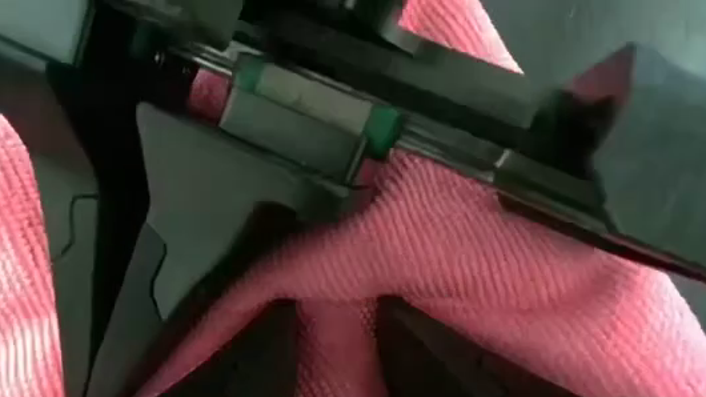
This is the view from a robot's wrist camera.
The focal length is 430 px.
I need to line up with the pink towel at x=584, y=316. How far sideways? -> 5.6 cm right.
